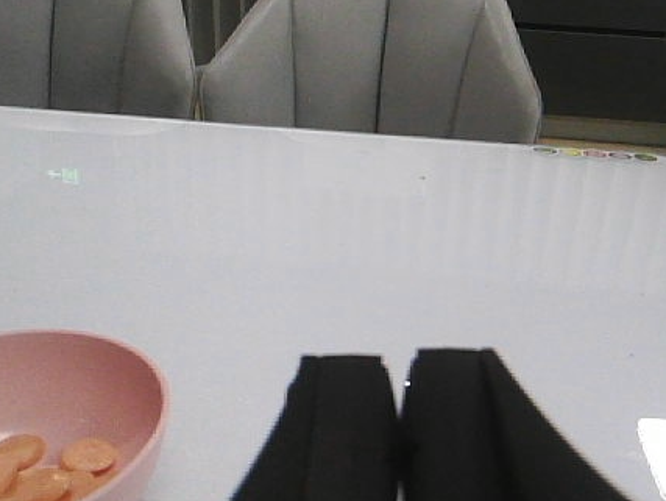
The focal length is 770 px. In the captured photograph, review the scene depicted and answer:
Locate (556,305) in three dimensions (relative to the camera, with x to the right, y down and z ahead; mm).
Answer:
(159, 39, 543)

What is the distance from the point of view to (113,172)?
0.741 metres

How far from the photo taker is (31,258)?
1.903ft

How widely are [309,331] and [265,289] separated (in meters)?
0.063

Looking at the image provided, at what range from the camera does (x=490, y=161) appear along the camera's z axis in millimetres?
808

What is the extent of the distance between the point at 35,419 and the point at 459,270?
0.316 metres

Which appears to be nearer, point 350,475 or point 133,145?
point 350,475

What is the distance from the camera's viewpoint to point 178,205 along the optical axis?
0.677 metres

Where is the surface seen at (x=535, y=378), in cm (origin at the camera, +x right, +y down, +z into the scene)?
(12.2, 7.7, 46.2)

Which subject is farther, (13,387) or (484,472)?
(13,387)

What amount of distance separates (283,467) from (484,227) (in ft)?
1.923

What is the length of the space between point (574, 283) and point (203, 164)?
38.5 cm

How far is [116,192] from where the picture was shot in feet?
2.289

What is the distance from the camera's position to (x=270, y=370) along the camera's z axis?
0.462m

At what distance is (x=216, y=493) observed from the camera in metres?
0.372

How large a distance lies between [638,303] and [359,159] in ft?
1.123

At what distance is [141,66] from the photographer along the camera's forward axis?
43.56 inches

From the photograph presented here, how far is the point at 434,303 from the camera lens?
1.771 feet

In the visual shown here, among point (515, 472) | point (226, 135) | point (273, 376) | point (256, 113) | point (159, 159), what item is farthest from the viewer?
point (256, 113)

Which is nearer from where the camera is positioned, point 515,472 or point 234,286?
point 515,472

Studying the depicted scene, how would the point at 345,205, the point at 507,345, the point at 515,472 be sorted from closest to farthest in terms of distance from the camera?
the point at 515,472
the point at 507,345
the point at 345,205

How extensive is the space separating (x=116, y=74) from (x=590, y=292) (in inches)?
32.68

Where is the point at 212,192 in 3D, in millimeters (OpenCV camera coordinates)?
(-109, -53, 706)
